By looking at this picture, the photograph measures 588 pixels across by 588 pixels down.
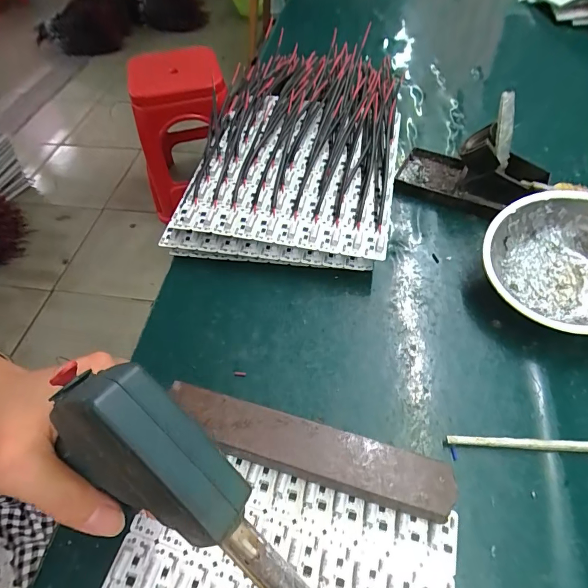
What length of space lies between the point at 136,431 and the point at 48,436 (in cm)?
6.7

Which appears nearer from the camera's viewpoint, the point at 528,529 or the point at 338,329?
the point at 528,529

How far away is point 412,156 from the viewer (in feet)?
1.430

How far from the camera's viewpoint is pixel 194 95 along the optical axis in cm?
104.2

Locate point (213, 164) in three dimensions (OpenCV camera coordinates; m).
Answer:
(-0.086, -0.137, 0.400)

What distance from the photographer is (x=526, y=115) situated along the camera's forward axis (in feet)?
1.595

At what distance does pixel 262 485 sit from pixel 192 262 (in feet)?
0.697

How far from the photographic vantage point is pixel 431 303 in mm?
336

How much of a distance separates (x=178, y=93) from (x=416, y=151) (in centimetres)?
89.1

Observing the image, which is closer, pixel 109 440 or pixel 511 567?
pixel 109 440

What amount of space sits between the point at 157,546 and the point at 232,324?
16.3cm

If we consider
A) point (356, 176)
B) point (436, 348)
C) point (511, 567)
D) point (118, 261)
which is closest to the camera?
point (511, 567)

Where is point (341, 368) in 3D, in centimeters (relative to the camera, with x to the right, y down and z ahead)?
(3.8, 6.0, 30.3)

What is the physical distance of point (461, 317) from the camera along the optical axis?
12.85 inches

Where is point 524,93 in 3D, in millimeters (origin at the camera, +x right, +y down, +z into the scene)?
(303, -264, 497)

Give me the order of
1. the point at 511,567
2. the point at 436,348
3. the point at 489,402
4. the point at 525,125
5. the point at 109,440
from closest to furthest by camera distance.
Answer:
1. the point at 109,440
2. the point at 511,567
3. the point at 489,402
4. the point at 436,348
5. the point at 525,125

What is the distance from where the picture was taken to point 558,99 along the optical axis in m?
0.492

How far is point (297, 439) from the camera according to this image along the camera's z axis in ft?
0.836

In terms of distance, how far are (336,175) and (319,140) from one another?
2.13 inches

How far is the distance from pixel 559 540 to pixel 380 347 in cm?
16.2

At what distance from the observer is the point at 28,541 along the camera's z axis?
1.019 feet

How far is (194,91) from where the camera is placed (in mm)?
1027

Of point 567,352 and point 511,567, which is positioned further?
point 567,352
